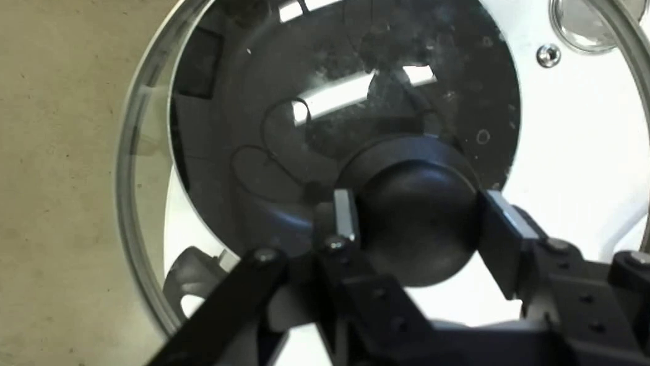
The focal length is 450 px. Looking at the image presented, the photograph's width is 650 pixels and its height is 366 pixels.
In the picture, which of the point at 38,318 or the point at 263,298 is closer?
the point at 263,298

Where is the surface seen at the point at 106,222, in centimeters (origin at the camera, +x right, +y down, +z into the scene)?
(-56.8, 10.1, 119.6)

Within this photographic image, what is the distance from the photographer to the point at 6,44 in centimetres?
108.9

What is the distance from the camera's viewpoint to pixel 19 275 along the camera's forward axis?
1.220 meters

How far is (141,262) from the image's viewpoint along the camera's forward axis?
208mm

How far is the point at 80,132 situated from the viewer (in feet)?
3.744

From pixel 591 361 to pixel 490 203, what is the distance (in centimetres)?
8.3

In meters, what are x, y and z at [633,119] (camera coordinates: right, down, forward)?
(0.291, -0.060, 0.422)

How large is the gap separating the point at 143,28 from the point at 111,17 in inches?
3.08

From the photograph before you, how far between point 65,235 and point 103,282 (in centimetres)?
15.8

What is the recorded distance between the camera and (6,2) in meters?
1.069

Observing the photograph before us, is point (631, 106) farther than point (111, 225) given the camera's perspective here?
No

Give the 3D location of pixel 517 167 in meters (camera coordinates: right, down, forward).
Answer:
(0.183, -0.015, 0.430)

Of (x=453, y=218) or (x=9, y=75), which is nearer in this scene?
(x=453, y=218)

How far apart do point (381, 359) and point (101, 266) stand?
130.5cm

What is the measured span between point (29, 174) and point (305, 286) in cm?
128.1

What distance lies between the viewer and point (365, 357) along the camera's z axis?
0.299 feet

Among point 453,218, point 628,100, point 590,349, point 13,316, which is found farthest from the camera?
point 13,316

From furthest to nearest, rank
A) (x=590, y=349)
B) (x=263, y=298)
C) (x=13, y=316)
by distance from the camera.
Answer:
1. (x=13, y=316)
2. (x=263, y=298)
3. (x=590, y=349)

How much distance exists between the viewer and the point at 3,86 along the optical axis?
1110 millimetres

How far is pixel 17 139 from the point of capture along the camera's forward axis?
113.9 centimetres

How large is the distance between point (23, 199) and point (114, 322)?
40.1 cm

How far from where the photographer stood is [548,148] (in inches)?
16.78
